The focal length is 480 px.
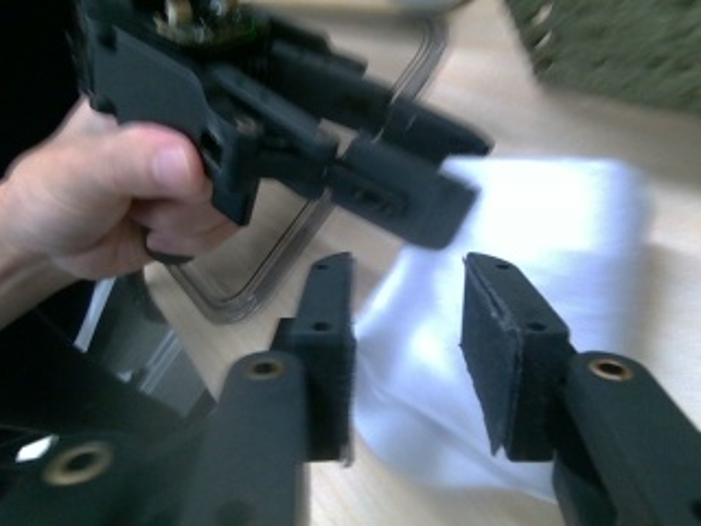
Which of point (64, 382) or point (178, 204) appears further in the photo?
point (64, 382)

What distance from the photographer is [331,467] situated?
6.93 inches

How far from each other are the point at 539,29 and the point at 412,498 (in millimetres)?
168

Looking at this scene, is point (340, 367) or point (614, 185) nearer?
point (340, 367)

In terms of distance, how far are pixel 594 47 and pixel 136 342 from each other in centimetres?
154.1

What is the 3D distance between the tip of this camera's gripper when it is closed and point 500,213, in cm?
4.0

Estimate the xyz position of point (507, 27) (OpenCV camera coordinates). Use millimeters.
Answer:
(75, -112, 223)

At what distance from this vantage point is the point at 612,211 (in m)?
0.116

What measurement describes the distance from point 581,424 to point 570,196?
75 mm

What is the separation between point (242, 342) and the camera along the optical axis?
23.4 centimetres

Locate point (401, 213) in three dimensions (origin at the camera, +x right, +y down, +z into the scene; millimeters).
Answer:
(15, -14, 138)

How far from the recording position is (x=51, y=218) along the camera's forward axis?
178mm

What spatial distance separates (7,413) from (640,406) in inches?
19.07

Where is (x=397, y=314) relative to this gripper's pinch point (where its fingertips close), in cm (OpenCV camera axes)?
(0.2, 1.0, 3.9)

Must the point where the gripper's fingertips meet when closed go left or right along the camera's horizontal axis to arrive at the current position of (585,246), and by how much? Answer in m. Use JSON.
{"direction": "right", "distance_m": 0.044}

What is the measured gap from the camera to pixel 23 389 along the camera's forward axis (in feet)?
1.335

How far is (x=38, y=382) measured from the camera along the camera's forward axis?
0.415 meters

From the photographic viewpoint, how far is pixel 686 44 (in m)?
0.132

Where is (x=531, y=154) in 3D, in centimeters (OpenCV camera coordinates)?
(7.1, -4.3, 18.4)

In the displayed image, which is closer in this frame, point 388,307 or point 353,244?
point 388,307

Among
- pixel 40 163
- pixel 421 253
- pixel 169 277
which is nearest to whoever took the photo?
pixel 421 253

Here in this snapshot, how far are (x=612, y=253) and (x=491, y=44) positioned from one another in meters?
0.151

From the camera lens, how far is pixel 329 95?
0.603ft

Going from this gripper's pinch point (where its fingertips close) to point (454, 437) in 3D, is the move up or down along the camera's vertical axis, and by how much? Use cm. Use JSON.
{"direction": "down", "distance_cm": 4.6}

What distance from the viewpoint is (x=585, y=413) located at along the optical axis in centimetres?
6.3

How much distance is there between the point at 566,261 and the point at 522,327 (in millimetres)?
50

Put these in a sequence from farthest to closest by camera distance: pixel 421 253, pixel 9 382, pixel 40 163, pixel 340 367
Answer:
pixel 9 382
pixel 40 163
pixel 421 253
pixel 340 367
